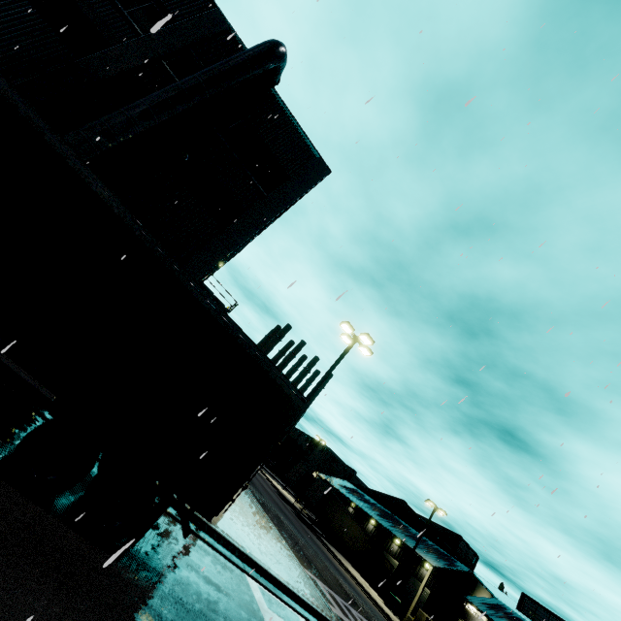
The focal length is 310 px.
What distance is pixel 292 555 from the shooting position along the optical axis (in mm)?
14266

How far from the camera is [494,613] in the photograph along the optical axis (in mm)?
31500

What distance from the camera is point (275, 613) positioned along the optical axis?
8141 millimetres

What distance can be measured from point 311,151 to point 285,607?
18971mm

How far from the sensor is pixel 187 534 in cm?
571

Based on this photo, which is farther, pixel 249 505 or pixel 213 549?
pixel 249 505

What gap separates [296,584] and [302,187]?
661 inches

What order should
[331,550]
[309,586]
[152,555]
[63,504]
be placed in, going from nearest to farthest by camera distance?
[63,504], [152,555], [309,586], [331,550]

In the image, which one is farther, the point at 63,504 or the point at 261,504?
the point at 261,504

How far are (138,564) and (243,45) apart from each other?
19851 mm

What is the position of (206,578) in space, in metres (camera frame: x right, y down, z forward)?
(-2.28, 5.87, 6.79)

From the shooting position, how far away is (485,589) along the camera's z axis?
3478 cm

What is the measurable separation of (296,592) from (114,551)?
755 centimetres

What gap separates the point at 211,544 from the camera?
8.40m

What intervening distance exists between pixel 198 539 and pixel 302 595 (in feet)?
15.4

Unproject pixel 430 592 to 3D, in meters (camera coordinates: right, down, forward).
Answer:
(13.46, 31.66, 34.88)

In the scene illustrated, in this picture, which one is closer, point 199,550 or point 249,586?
point 199,550

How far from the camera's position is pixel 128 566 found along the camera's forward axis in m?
5.10

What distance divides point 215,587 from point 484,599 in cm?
4297

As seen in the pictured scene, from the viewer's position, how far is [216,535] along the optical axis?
8.85 meters

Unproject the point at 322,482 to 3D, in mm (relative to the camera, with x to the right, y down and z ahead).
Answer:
(1428, 20281, 36562)

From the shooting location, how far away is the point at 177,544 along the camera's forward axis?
7031 mm

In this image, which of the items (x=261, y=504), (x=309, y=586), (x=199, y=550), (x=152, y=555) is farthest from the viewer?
(x=261, y=504)
